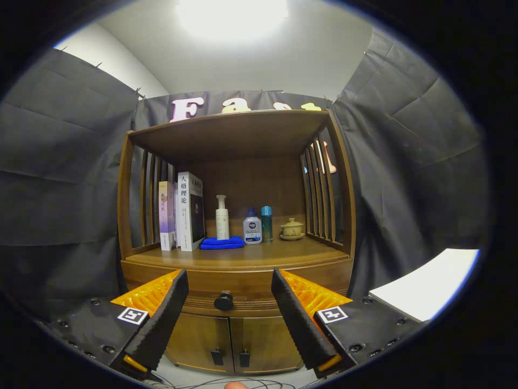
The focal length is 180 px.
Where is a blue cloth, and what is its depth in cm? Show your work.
Location: (210, 243)
Edge pixels: (201, 244), (243, 241)
Size in pixels = sqrt((243 - 201)**2 + (244 - 241)**2) = 42 px
Real size ~ 13.1 cm
Distance = focal length * real size / size in pixels = 180 * 13.1 / 42 = 56.1 cm
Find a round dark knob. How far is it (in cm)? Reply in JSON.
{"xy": [225, 300], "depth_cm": 28.1}
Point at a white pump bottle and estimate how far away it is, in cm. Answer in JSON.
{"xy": [222, 212], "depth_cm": 60.6}
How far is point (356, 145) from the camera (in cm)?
114.0
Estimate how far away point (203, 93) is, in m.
1.467
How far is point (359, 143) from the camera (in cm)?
112.6
